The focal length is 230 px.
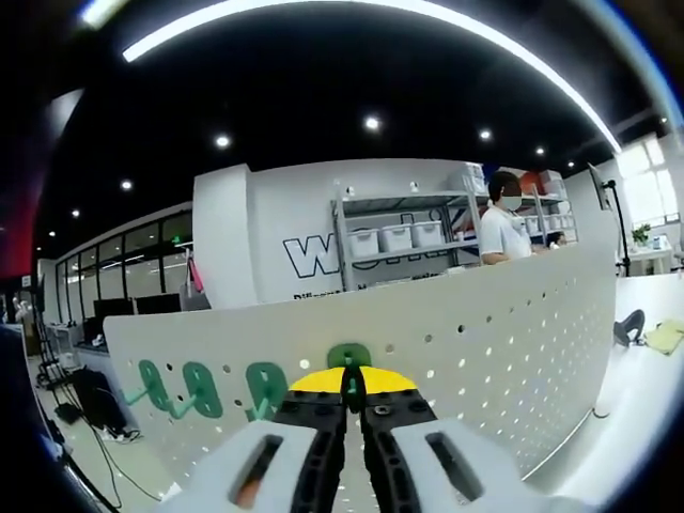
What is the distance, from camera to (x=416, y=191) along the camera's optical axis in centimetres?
213.9

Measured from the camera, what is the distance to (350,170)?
8.867 ft

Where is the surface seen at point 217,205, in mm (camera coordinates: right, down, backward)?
(-1472, -628, -2192)

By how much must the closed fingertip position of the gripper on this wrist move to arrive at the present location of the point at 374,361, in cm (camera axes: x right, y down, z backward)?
(1.9, 1.0, -0.1)

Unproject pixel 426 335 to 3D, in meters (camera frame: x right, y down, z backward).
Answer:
(0.049, 0.046, -0.130)

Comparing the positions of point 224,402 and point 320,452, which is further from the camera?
point 224,402

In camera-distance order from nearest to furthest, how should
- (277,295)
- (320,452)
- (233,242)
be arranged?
(320,452), (233,242), (277,295)

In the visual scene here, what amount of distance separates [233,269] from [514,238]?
2499 millimetres

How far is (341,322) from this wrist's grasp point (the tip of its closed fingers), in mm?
16

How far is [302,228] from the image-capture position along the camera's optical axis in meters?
2.573

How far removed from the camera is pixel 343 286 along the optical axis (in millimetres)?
2586

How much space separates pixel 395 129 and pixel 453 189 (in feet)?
3.494

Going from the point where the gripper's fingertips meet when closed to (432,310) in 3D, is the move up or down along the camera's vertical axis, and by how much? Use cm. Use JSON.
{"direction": "up", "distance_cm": 2.0}

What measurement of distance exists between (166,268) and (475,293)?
3860mm

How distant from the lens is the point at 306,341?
122 millimetres

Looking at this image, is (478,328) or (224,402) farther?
(478,328)

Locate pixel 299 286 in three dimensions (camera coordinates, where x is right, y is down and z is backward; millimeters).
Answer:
(-548, 290, -2522)

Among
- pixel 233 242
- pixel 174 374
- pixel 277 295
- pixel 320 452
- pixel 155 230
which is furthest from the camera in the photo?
pixel 155 230

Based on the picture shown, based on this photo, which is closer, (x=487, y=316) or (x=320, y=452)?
(x=320, y=452)

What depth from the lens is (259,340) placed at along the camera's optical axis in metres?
0.119

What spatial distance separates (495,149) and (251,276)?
4056 mm

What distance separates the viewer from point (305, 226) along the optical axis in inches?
101.47

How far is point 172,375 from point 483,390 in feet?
0.768

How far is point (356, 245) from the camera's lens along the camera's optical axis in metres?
2.062

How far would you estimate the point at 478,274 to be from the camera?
13.7 centimetres

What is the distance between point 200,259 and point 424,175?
118.72 inches

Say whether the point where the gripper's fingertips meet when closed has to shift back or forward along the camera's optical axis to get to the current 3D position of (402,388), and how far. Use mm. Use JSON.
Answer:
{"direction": "back", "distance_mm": 44}
